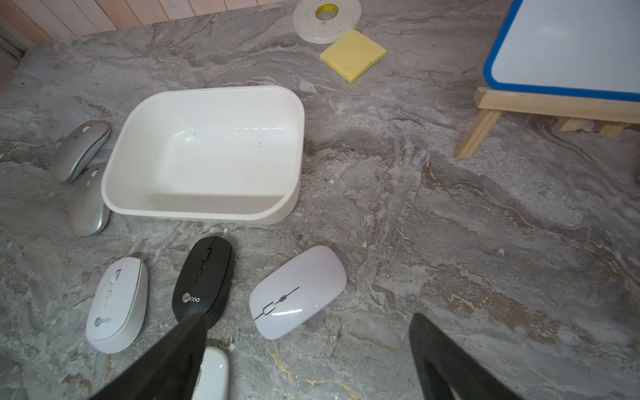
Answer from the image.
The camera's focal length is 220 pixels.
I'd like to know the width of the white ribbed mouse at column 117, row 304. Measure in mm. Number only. 63
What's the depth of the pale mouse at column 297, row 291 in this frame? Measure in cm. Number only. 23.9
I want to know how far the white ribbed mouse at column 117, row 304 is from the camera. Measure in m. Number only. 0.260
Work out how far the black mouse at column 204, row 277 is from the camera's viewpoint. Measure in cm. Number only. 25.4
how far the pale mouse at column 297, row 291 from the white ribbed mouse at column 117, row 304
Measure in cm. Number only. 21.2
